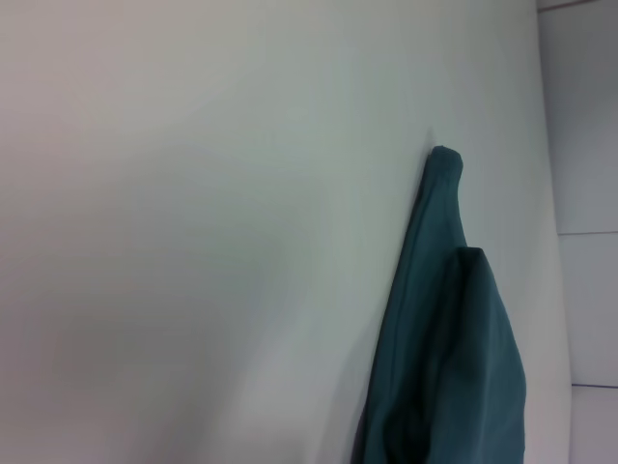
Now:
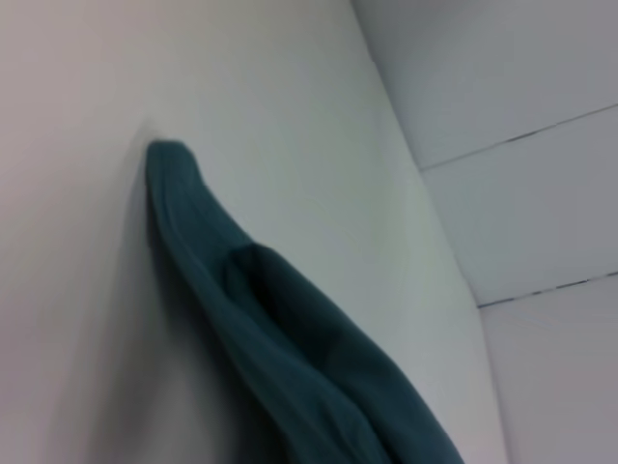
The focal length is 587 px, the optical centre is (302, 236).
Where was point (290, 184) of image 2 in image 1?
[482, 203]
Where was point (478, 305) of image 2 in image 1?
[572, 384]
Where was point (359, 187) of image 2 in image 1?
[518, 228]
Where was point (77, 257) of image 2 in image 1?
[385, 200]
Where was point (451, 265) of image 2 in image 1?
[561, 335]
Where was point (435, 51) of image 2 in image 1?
[608, 126]
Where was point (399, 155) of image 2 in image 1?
[545, 213]
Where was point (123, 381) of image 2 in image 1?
[390, 301]
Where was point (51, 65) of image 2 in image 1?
[395, 56]
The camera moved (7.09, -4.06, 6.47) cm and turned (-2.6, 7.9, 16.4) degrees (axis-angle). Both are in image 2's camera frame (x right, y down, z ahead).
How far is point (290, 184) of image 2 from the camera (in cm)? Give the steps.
Same point in image 1: (482, 203)
Lens distortion: small
Without the rotation = (482, 203) rotated by (2.6, -7.9, -16.4) degrees = (379, 141)
Disparity in x = 379 - 290 = 89 px
Pixels from centre = 379 - 302 = 77 px
Depth = (focal length * move right - pixels from centre * move ahead) / disparity = (587 * 7.09 - 77 * 6.47) / 89 = (4161.83 - 498.19) / 89 = 3663.64 / 89 = 41.2 cm
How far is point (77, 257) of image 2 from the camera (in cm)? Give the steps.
Same point in image 1: (385, 200)
Lens distortion: small
Without the rotation = (385, 200) rotated by (2.6, -7.9, -16.4) degrees = (288, 163)
Disparity in x = 288 - 77 = 211 px
Pixels from centre = 288 - 302 = -14 px
Depth = (focal length * move right - pixels from centre * move ahead) / disparity = (587 * 7.09 - (-14) * 6.47) / 211 = (4161.83 - (-90.58)) / 211 = 4252.41 / 211 = 20.2 cm
